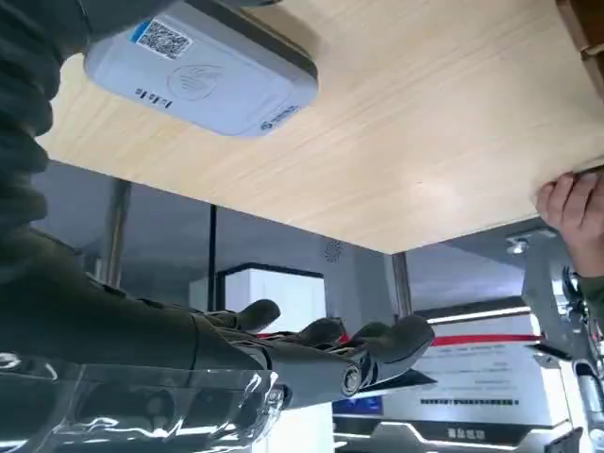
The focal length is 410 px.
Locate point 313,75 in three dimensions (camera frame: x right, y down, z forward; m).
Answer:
(0.008, -0.095, 0.256)

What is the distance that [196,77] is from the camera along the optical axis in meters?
0.238

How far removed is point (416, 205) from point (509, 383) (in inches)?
251.56

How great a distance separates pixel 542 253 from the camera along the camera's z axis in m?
3.100

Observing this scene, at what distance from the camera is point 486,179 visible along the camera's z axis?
0.468 metres

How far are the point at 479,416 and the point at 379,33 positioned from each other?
6.882 m

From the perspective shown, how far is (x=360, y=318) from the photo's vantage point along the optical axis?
1424 mm

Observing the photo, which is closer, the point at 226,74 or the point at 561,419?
the point at 226,74

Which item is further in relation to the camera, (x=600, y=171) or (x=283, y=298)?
(x=283, y=298)

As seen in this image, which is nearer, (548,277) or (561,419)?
(548,277)

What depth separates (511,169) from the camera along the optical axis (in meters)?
0.443

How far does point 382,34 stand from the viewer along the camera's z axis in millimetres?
247

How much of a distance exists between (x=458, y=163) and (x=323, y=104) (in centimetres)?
18.7

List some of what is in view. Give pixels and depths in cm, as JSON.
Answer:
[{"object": "pale grey card reader", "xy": [202, 75], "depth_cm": 23.7}]

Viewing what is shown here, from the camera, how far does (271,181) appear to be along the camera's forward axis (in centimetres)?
43.5

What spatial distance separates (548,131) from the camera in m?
0.369

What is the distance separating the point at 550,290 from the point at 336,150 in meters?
3.235

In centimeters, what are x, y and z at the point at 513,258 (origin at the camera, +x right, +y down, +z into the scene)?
(201.7, 30.1, 374.9)
